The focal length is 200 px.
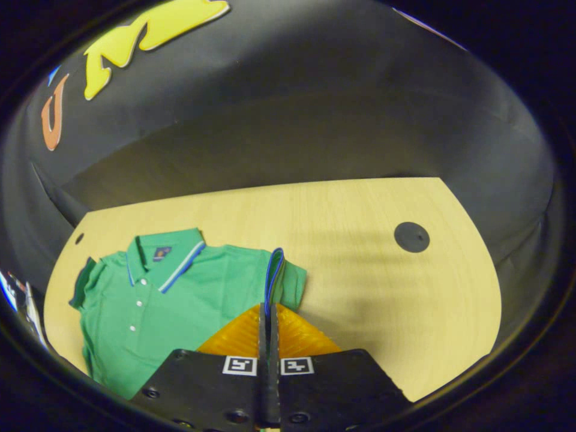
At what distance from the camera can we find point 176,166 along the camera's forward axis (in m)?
0.29

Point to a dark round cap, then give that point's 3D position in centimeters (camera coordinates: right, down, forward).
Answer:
(411, 237), at (17.1, 3.1, 22.2)

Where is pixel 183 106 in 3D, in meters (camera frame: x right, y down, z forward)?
(-0.137, -0.171, 0.191)

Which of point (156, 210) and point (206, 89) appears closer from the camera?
point (206, 89)

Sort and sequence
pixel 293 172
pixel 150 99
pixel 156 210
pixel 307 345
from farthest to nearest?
pixel 156 210, pixel 293 172, pixel 150 99, pixel 307 345

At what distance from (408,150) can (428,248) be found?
17.6cm

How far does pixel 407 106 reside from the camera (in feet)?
0.59

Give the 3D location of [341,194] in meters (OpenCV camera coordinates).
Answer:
(0.089, -0.041, 0.310)

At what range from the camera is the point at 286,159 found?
294 mm

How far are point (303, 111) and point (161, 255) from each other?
31.8 centimetres

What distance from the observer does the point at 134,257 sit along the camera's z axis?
24.7 centimetres

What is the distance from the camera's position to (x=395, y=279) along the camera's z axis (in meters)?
0.18

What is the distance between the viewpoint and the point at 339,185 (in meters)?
0.33

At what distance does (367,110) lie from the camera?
20.2 centimetres

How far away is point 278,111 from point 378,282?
0.26 m

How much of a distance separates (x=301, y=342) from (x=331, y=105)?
0.878 ft

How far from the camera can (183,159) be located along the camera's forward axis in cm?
28.0

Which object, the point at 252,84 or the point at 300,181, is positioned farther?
the point at 300,181
